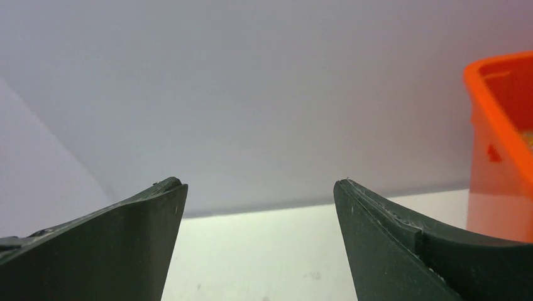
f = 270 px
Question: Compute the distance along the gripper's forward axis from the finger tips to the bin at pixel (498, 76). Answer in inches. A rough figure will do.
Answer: 10

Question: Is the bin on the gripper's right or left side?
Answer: right

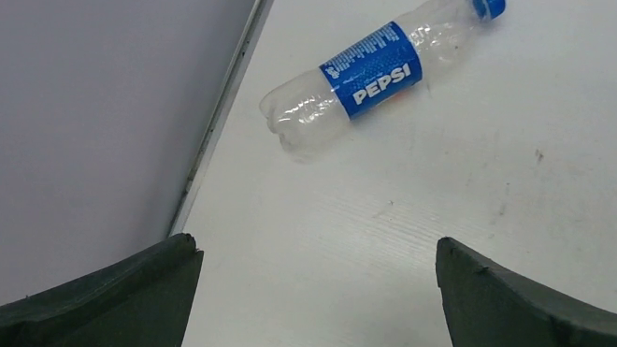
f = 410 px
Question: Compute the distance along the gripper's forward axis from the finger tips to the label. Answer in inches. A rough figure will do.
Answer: 9

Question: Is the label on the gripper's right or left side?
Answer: right

